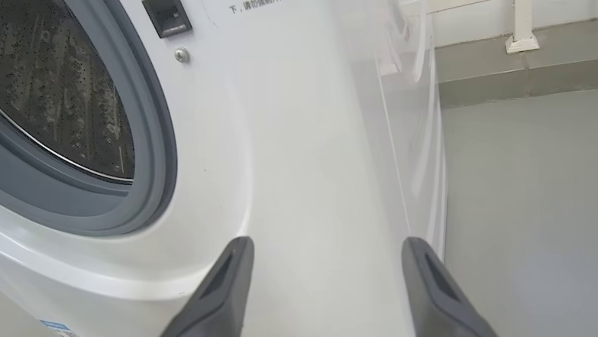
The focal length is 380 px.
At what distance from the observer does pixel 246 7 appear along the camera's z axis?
172 millimetres

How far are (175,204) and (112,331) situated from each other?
294 millimetres

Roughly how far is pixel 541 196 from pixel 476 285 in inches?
8.41

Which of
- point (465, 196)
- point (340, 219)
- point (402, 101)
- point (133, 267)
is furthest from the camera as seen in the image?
point (465, 196)

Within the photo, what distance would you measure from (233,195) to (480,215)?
1.614ft

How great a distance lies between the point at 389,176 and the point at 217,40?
0.411 feet

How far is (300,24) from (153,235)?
0.26 metres

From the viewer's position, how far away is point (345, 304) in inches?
11.28

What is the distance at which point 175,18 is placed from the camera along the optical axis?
0.21 m

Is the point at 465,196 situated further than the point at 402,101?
Yes

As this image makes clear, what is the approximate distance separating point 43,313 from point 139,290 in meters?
0.25

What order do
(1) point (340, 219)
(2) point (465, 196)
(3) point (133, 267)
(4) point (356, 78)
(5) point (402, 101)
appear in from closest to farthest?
(4) point (356, 78)
(1) point (340, 219)
(5) point (402, 101)
(3) point (133, 267)
(2) point (465, 196)

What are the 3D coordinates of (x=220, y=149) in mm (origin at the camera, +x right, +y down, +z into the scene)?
(-52, -12, 255)

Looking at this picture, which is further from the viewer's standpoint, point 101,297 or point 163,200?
point 101,297

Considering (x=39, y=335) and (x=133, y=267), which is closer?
(x=133, y=267)

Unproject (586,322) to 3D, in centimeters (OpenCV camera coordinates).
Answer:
(34.8, 18.6, 41.9)

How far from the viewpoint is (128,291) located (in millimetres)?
407

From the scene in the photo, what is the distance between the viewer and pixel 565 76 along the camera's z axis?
31.01 inches

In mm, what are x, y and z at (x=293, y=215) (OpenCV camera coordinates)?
(-3, 31, 243)

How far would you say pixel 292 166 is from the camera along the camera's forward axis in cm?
21.9

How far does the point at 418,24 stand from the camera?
400 mm

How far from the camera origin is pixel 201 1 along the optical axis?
0.18 m

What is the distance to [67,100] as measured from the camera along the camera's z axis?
572 millimetres
